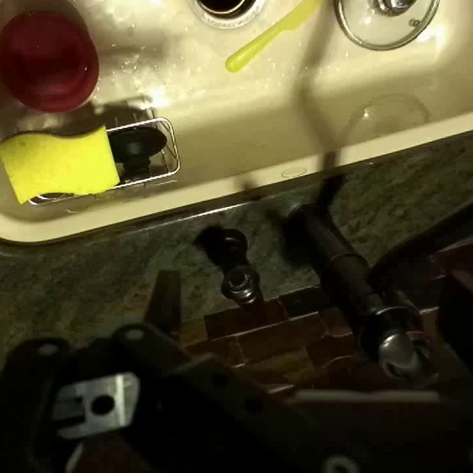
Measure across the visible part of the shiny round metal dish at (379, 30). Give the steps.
Physical size ≈ 13.0 cm
Edge pixels: (339, 25), (428, 25)
Size in the image = 428 - 339 = 89 px
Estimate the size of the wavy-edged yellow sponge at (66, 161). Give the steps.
Physical size ≈ 11.5 cm
Edge pixels: (5, 170), (112, 156)
Size in the image = sqrt((112 - 5)^2 + (170 - 156)^2) = 108 px
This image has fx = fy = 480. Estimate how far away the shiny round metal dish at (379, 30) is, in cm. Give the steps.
Depth = focal length * physical size / size in the image = 480 * 13.0 / 89 = 70.1 cm
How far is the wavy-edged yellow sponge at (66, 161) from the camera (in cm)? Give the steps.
Depth = focal length * physical size / size in the image = 480 * 11.5 / 108 = 51.1 cm
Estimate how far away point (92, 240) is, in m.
0.534
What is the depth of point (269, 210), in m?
0.560
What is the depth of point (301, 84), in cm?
70.2
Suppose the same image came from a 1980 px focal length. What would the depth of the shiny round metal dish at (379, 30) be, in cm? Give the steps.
Depth = focal length * physical size / size in the image = 1980 * 13.0 / 89 = 289.2 cm
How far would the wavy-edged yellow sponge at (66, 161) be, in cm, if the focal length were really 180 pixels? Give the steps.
Depth = focal length * physical size / size in the image = 180 * 11.5 / 108 = 19.2 cm
